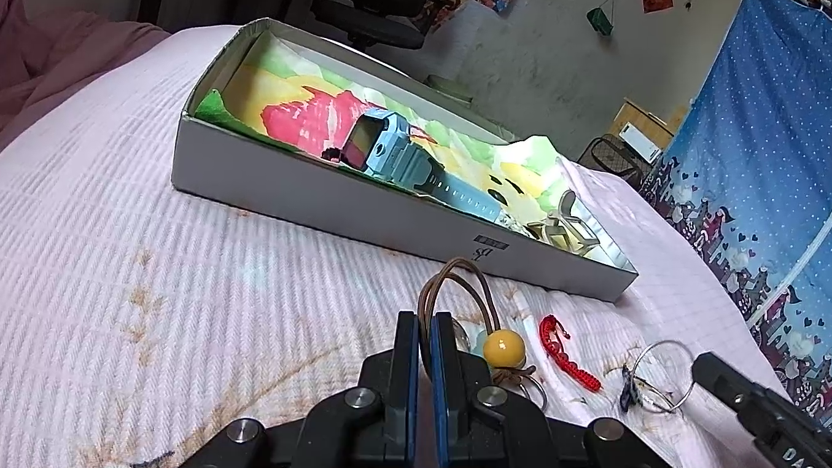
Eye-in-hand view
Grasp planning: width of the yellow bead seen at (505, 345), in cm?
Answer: 1.7 centimetres
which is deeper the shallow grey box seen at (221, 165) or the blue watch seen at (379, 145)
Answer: The blue watch
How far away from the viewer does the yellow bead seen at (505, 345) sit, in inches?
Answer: 5.7 inches
